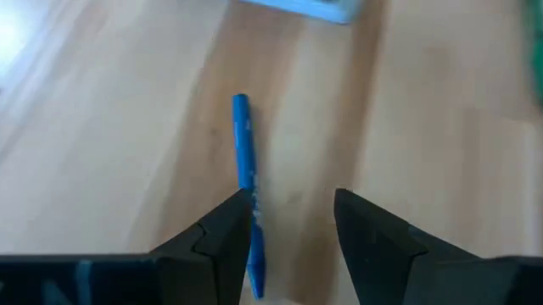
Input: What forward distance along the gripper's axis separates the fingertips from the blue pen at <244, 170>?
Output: 15mm
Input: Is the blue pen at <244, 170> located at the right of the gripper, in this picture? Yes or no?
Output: no
